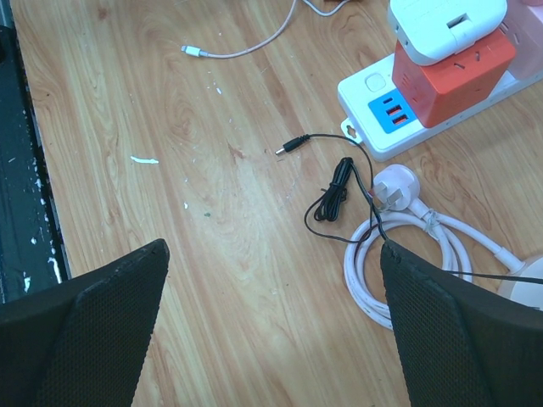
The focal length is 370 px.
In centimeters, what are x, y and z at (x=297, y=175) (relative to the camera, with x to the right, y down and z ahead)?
(2.5, -2.7, 34.5)

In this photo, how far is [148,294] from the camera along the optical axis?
0.429 feet

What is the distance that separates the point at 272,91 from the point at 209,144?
0.277 ft

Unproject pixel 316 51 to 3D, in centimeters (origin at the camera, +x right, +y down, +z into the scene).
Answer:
(4.6, -15.6, 37.0)

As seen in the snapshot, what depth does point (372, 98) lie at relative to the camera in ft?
1.027

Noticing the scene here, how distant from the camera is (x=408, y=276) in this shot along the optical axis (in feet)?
0.369

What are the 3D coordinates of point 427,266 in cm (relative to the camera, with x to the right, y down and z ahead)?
(4.8, 1.9, 10.9)

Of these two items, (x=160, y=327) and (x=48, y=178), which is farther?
(x=48, y=178)

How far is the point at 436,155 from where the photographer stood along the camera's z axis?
319 millimetres

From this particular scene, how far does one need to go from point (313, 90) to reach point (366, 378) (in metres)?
0.266

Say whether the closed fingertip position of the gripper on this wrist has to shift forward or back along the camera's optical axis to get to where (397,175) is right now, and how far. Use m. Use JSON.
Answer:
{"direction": "forward", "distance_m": 0.142}

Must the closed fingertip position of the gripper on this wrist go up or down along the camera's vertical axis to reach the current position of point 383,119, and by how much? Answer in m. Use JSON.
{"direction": "up", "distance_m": 0.090}

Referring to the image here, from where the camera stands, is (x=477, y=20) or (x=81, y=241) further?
(x=81, y=241)

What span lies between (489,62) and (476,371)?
0.235 metres

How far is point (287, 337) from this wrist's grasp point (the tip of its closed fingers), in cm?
19.1

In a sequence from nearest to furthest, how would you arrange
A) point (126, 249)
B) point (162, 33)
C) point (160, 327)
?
1. point (160, 327)
2. point (126, 249)
3. point (162, 33)

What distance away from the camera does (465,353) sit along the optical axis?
76mm

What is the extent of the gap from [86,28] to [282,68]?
0.259 m

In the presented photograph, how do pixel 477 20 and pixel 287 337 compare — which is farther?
pixel 287 337

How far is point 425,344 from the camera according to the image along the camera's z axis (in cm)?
9.8

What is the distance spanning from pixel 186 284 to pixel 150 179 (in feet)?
0.378

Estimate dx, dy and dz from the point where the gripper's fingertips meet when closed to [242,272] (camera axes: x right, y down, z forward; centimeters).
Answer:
(-2.7, 4.4, 18.6)

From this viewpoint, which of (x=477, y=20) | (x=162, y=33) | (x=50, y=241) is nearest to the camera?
(x=477, y=20)

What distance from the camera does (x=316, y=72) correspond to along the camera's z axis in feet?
1.196

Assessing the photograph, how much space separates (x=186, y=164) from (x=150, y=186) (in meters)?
0.043

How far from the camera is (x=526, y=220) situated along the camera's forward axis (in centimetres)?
29.0

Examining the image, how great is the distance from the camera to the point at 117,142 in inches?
15.74
